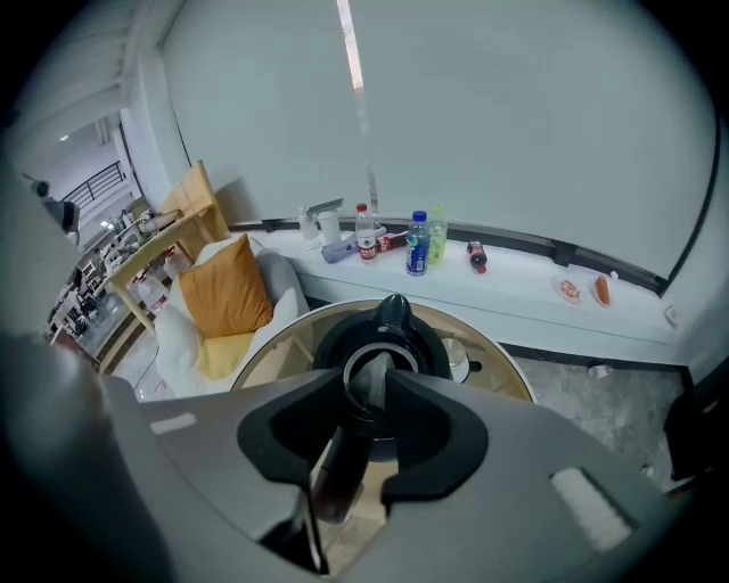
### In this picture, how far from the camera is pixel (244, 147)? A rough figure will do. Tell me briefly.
Relative to the camera, pixel (244, 147) sits at a depth of 71 cm.

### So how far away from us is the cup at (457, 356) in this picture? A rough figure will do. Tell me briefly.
The camera sees the cup at (457, 356) at a depth of 24 cm.

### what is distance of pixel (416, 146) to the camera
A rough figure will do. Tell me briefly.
Pixel (416, 146) appears at a camera distance of 48 cm.

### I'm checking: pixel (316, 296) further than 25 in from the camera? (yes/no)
Yes.

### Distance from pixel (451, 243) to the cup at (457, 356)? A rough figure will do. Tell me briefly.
The actual distance between the cup at (457, 356) and pixel (451, 243) is close to 59 cm.

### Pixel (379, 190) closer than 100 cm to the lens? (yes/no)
Yes.

